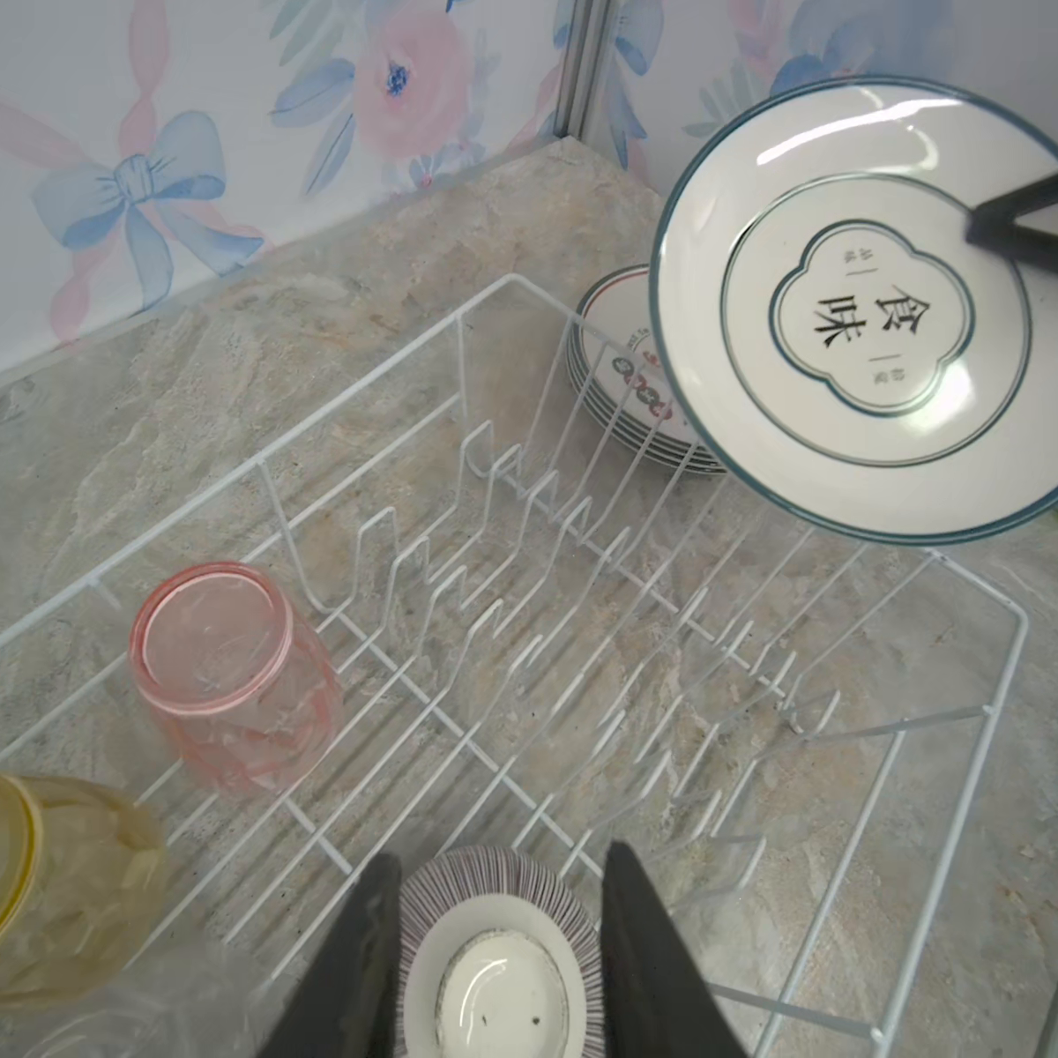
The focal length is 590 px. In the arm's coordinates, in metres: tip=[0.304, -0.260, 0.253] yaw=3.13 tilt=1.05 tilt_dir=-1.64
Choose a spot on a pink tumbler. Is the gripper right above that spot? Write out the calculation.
Pink tumbler: at (234, 674)
Spot straight below the gripper: (445, 931)
Error right in the picture ≈ -0.086 m
Error up in the picture ≈ 0.080 m
Picture right, in the arm's axes = (cos(yaw), sin(yaw)) = (cos(3.13), sin(3.13)) = (-1.000, 0.012)
Picture up, in the arm's axes = (-sin(yaw), cos(yaw)) = (-0.012, -1.000)
Move = error right × picture right + error up × picture up = -0.086 × (-1.000, 0.012) + 0.080 × (-0.012, -1.000) = (0.085, -0.081) m
New position = tip + move = (0.304, -0.260) + (0.085, -0.081) = (0.389, -0.341) m
Distance to move = √(0.085² + (-0.081)²) = 0.117 m
Lined up (within 0.02 m)? 0.117 ≥ 0.02, so no
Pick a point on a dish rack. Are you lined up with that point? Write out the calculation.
Dish rack: at (628, 659)
Spot straight below the gripper: (445, 931)
Error right in the picture ≈ 0.115 m
Error up in the picture ≈ 0.139 m
Picture right, in the arm's axes = (cos(yaw), sin(yaw)) = (cos(3.13), sin(3.13)) = (-1.000, 0.012)
Picture up, in the arm's axes = (-sin(yaw), cos(yaw)) = (-0.012, -1.000)
Move = error right × picture right + error up × picture up = 0.115 × (-1.000, 0.012) + 0.139 × (-0.012, -1.000) = (-0.117, -0.138) m
New position = tip + move = (0.304, -0.260) + (-0.117, -0.138) = (0.187, -0.398) m
Distance to move = √((-0.117)² + (-0.138)²) = 0.181 m
Lined up (within 0.02 m)? 0.181 ≥ 0.02, so no
